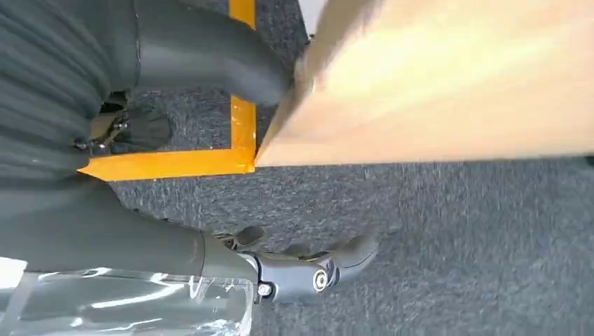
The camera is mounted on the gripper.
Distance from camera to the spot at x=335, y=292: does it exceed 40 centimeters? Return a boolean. True
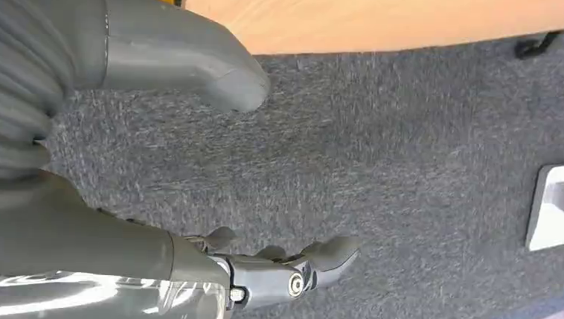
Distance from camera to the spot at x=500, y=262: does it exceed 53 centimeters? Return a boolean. True
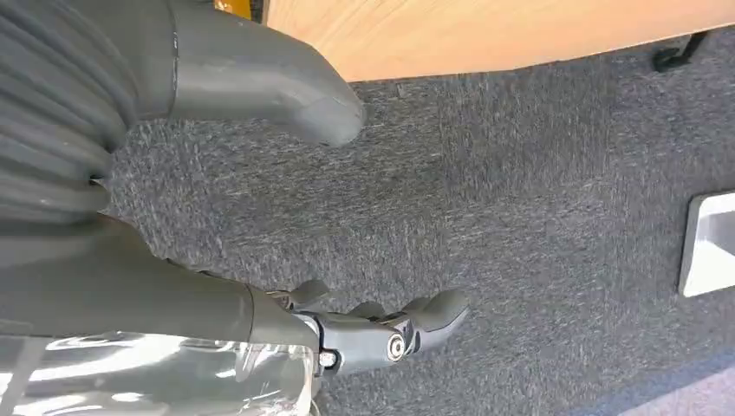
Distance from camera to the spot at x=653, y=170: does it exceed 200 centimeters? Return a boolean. False
